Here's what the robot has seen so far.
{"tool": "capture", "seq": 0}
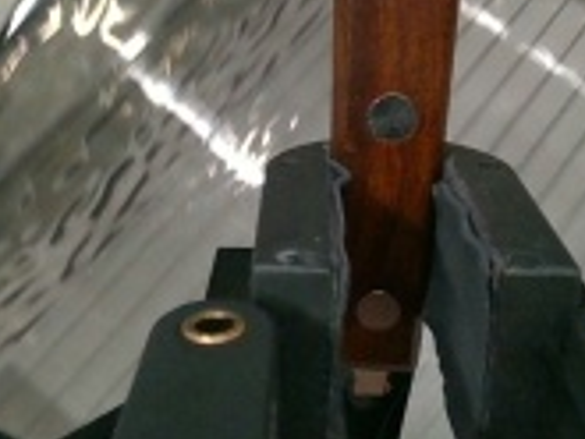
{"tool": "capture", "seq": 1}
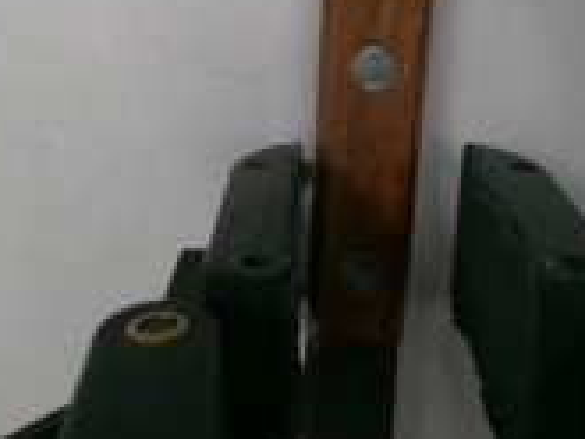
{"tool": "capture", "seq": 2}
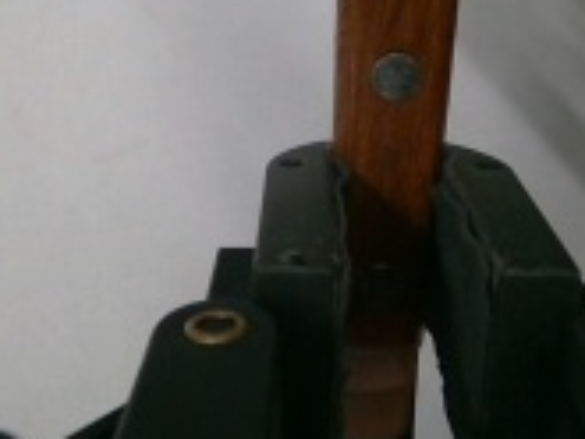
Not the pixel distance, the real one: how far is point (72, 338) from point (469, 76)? 9.9 centimeters
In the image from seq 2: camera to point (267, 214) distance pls 8.3 centimeters
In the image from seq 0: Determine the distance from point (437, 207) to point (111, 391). 14.9 centimeters
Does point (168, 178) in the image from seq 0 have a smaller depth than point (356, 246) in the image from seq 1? Nope
